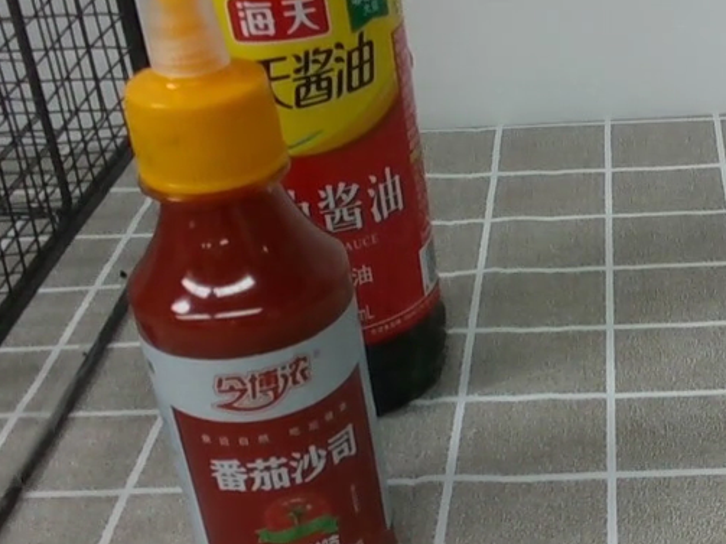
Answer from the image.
I want to know how far the surface at (165,172) is from the camera.
(A) 20.8 in (B) 11.4 in (C) 6.2 in
-> B
Measure how far the surface at (433,328) and the surface at (198,2) are from each other.
(A) 6.7 in (B) 1.9 in (C) 3.6 in
-> A
Guess how far the surface at (198,2) is from the lens.
(A) 7.8 in (B) 11.2 in
-> B
I'd like the distance from the camera to the surface at (93,518).
(A) 5.4 in (B) 27.2 in (C) 15.9 in (D) 9.3 in
-> C
I want to know how far the surface at (643,450) is from the surface at (503,348).
(A) 1.7 in (B) 3.1 in (C) 5.6 in
-> B
